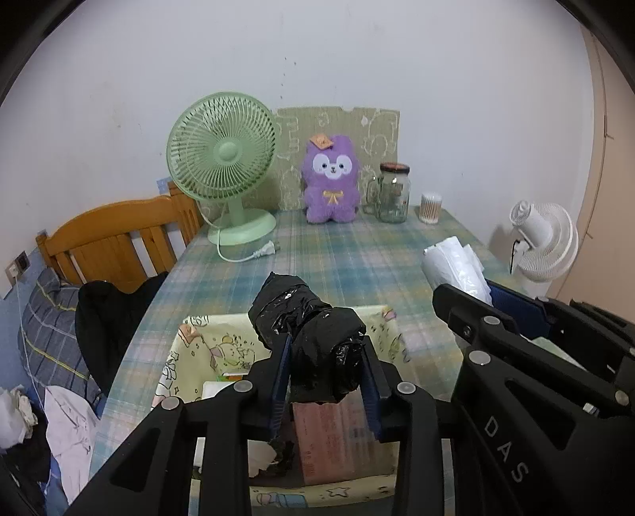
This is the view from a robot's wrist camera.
### quick check: pixel 349,477 or the crinkled black bag roll near 308,335 closer to cam?
[A] the crinkled black bag roll near 308,335 [B] pixel 349,477
[A] the crinkled black bag roll near 308,335

### Does the gap between the lens and pixel 201,366 exceed 45 cm?
[A] No [B] Yes
[A] No

### For this photo, is pixel 491,298 or pixel 149,125 closer to the camera?
[A] pixel 149,125 [B] pixel 491,298
[B] pixel 491,298

### farther from camera: pixel 182,183 or pixel 321,378?
[A] pixel 182,183 [B] pixel 321,378
[A] pixel 182,183

### What's the depth to pixel 397,107?
[A] 50 cm [B] 30 cm [C] 18 cm [D] 82 cm
[A] 50 cm

